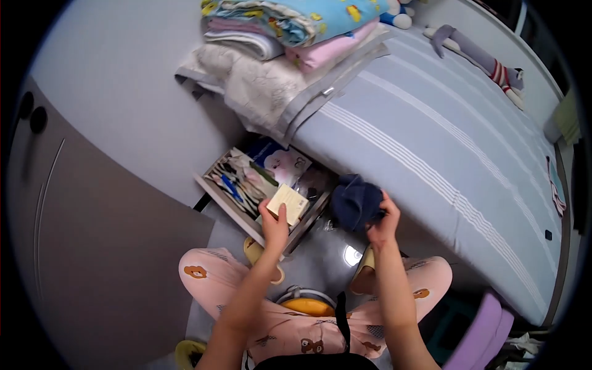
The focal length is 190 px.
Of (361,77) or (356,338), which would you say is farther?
(361,77)

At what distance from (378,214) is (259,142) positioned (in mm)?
597

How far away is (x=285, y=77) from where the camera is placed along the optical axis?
382 millimetres

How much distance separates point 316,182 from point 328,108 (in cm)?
29.1

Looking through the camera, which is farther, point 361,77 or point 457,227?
point 361,77

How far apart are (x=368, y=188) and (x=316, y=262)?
607mm

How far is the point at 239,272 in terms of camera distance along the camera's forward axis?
1.553 ft

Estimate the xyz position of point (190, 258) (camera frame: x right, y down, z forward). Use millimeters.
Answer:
(-264, 181, 397)

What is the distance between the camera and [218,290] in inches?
14.80

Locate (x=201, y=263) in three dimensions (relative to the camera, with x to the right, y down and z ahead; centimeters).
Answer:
(-23.4, 19.0, 40.2)

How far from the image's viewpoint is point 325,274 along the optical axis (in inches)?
30.97

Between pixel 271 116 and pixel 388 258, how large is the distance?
42.2 centimetres

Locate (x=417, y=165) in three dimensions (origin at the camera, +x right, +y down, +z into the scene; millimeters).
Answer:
(311, -55, 414)

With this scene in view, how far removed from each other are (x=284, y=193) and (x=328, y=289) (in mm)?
526

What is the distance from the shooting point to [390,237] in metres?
0.336

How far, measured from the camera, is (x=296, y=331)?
0.385 metres

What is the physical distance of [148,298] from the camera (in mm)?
550

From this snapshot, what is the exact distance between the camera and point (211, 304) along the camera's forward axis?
14.40 inches

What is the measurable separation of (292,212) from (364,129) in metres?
0.290

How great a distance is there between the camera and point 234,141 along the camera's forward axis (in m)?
0.787
